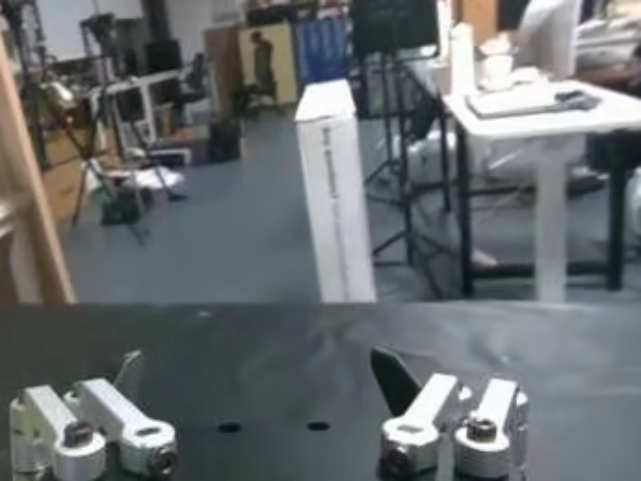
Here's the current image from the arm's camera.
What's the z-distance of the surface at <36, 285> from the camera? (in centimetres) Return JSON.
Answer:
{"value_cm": 135.7}
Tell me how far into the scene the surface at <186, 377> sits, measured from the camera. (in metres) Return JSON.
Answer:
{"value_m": 0.516}
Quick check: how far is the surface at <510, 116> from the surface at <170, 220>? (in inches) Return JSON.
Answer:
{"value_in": 109.8}
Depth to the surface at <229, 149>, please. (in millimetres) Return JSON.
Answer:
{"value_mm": 5490}
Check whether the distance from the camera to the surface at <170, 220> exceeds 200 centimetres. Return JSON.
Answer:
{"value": true}
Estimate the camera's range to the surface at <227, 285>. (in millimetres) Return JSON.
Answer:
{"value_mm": 2768}
